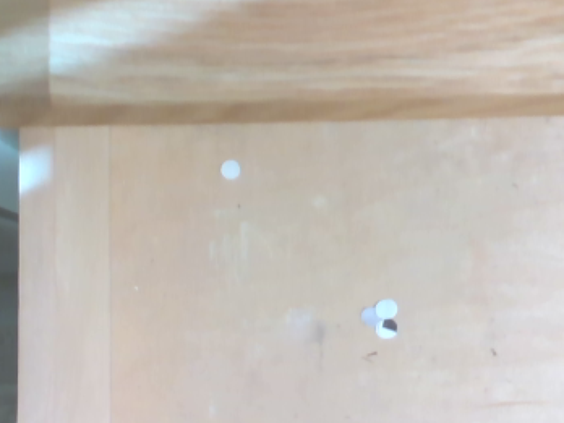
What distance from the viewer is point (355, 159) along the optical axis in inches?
15.54

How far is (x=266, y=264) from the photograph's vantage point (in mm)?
393

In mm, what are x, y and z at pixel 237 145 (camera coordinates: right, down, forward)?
(-18, -27, 396)

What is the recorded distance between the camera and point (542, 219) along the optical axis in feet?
1.287

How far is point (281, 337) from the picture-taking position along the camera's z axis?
0.391 metres

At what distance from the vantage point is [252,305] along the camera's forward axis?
39.2 centimetres

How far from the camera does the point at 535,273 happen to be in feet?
1.286

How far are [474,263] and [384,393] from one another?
6.3cm

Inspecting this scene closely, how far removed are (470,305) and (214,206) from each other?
4.32 inches

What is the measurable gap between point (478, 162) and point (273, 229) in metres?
0.086

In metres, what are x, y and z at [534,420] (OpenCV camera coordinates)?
(0.100, 0.083, 0.390)

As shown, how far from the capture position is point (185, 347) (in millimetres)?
391

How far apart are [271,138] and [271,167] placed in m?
0.012

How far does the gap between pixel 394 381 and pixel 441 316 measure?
3.2 cm

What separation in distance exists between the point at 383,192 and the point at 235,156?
0.200ft

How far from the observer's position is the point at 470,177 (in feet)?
1.291

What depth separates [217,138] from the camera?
396 mm

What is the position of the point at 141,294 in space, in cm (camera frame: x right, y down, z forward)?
(-5.6, 3.3, 39.2)
